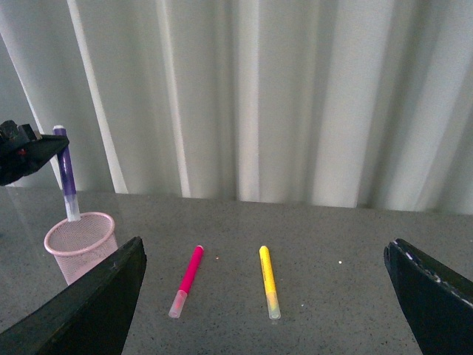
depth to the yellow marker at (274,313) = 0.398 m.
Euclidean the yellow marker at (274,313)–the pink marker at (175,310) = 0.136 m.
